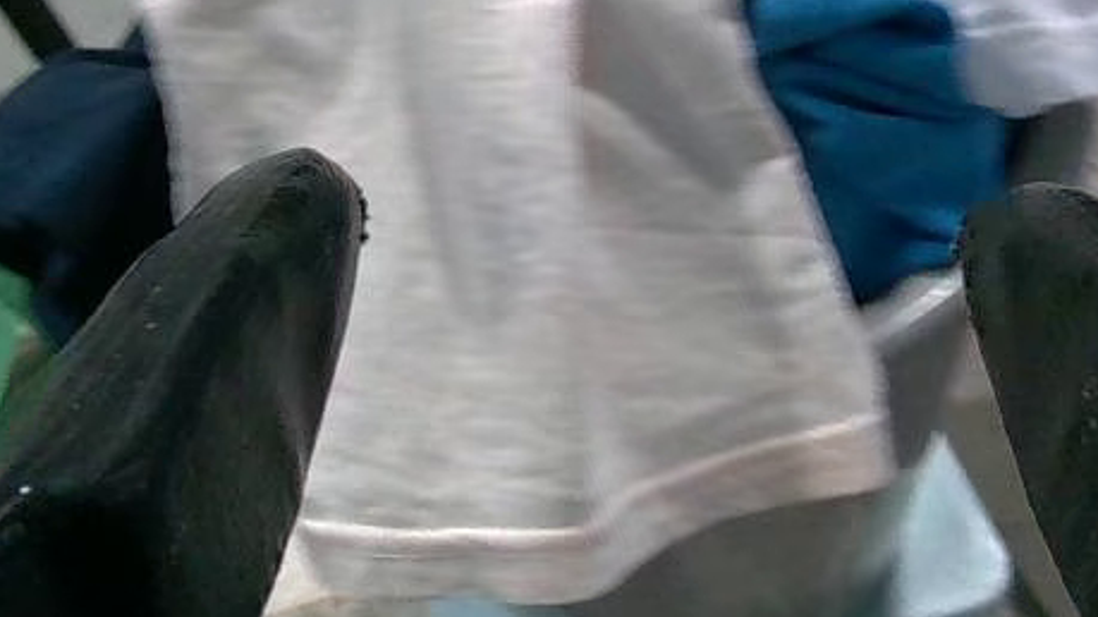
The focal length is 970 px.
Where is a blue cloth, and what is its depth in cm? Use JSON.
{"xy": [857, 51], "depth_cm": 20.5}
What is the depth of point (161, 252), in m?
0.077
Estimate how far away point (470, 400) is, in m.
0.207
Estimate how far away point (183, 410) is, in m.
0.063
